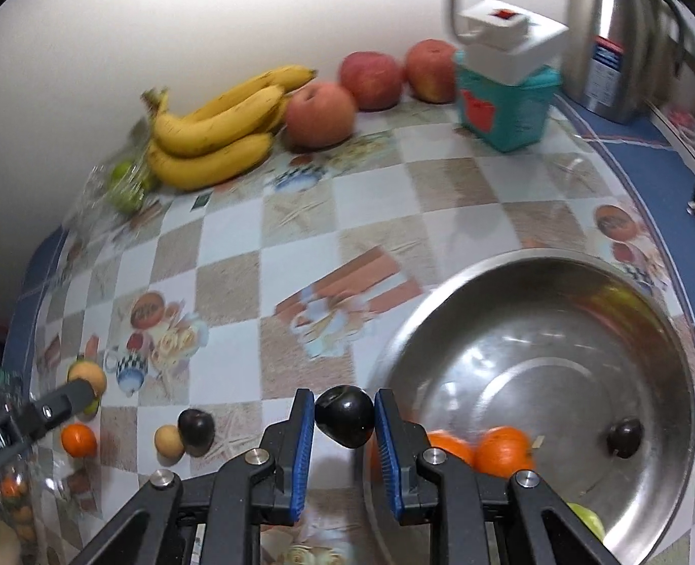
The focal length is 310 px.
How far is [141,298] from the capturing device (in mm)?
263

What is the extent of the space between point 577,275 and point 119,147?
1.946 feet

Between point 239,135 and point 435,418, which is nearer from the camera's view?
point 435,418

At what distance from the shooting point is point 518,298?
174 mm

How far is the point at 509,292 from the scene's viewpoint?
17.2 centimetres

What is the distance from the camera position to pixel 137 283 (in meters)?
0.27

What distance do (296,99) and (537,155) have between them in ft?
0.77

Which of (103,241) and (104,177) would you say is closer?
(103,241)

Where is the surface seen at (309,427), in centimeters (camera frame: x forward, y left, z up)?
(9.4, 1.3, -4.8)

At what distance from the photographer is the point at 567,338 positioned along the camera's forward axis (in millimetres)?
164

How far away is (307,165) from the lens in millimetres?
285

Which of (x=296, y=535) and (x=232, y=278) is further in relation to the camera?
(x=232, y=278)

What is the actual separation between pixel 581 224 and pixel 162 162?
0.43 metres

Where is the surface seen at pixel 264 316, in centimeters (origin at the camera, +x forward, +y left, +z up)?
(22.0, 6.1, -2.4)

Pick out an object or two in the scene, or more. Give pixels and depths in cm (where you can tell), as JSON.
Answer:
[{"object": "green fruit", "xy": [587, 519]}, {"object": "dark plum", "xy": [344, 416], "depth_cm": 10.7}, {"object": "steel kettle", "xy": [610, 46]}, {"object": "tan fruit", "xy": [168, 441], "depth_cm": 17.1}, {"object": "teal box", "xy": [506, 102], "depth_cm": 20.0}, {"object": "steel bowl", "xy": [544, 325], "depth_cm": 17.1}]

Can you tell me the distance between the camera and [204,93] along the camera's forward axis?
0.33 metres

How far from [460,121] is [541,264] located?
0.641ft

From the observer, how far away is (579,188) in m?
0.21
